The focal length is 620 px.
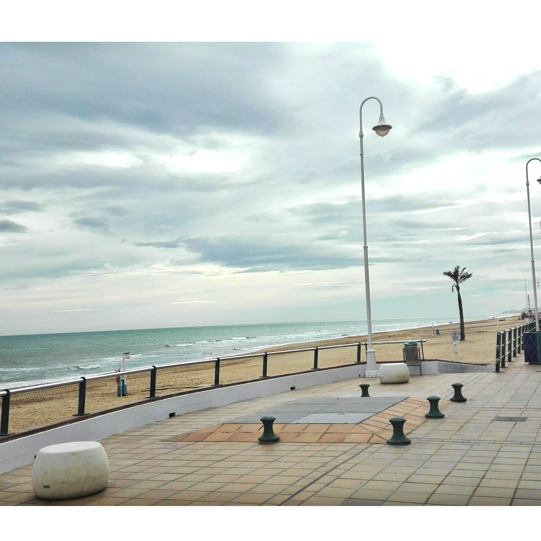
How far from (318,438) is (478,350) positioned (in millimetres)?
33868

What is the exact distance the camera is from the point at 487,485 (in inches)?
235

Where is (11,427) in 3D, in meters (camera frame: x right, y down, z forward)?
(-8.96, 5.43, 21.71)

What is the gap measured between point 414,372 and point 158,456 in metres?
11.9

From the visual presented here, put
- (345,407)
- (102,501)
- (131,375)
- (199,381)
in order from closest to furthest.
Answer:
(102,501)
(345,407)
(199,381)
(131,375)

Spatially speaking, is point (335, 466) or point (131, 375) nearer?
point (335, 466)

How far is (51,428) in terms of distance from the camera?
873 cm

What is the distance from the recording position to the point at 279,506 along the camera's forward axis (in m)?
5.66

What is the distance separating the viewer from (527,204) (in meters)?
25.8

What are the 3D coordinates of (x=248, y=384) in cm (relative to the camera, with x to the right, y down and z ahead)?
(-48, 256, 1388)

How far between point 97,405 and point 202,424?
14985 millimetres

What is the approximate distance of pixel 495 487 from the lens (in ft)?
19.3

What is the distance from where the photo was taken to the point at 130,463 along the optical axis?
25.7ft

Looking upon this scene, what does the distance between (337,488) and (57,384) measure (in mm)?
4362

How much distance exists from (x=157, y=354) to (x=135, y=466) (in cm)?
6247

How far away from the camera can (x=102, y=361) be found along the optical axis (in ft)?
210

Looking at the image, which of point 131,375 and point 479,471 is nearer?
point 479,471

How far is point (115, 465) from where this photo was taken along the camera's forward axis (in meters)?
7.79

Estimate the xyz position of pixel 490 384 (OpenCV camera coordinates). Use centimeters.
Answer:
(517, 269, 1435)

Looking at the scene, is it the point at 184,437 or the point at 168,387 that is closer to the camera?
the point at 184,437

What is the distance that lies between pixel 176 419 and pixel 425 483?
6.22 m

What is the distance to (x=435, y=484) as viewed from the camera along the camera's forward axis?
6100 millimetres

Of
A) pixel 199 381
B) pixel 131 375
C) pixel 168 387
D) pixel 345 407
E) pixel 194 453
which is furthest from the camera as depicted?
pixel 131 375
